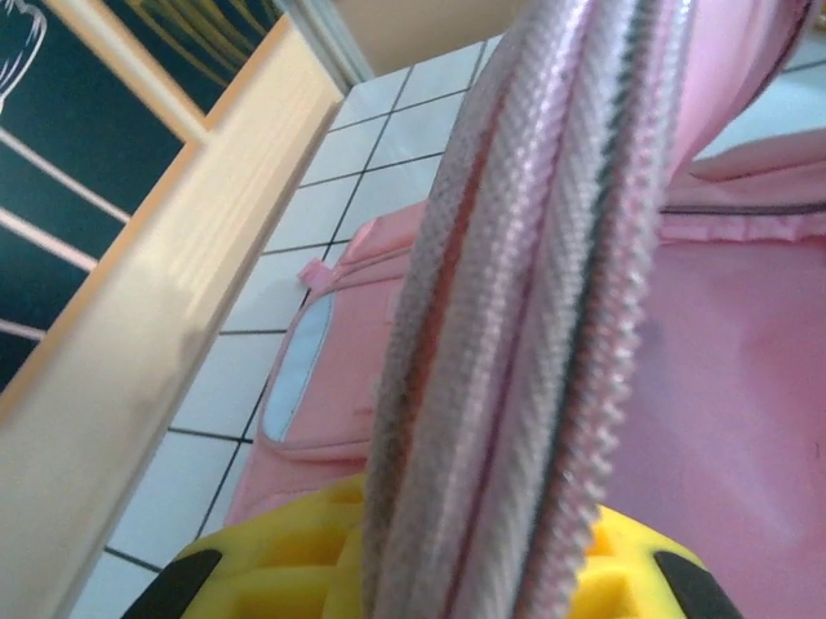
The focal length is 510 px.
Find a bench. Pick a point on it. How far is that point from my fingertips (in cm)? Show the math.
Where the fingertips would meet: pixel (418, 498), depth ~ 9.4 cm
Bench: pixel (129, 348), depth ~ 46.2 cm
Forward = object depth - fingertip depth = 46.2 - 9.4 = 36.8 cm
Right of the fingertips ~ -25.7 cm
Down from the fingertips ~ -0.1 cm
Total distance = sqrt(forward**2 + right**2 + down**2) = sqrt(36.8**2 + (-25.7)**2 + (-0.1)**2) = 44.9 cm
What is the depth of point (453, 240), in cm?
6.1
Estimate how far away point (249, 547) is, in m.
0.065
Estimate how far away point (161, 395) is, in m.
0.480
